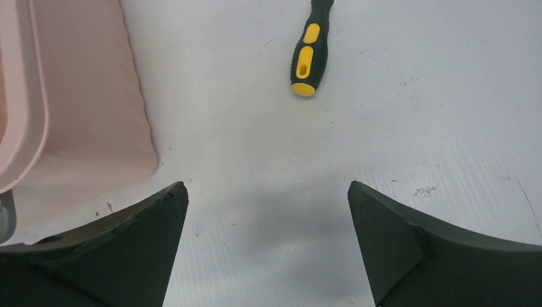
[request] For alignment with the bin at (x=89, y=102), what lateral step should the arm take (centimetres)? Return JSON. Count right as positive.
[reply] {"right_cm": -12.6}
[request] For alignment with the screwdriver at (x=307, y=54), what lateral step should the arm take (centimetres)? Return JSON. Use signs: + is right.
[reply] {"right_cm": 3.1}
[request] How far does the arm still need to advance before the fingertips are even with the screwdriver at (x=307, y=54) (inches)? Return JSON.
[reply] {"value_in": 5.1}
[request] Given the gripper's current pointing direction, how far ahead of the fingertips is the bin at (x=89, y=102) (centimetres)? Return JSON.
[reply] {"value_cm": 6.9}
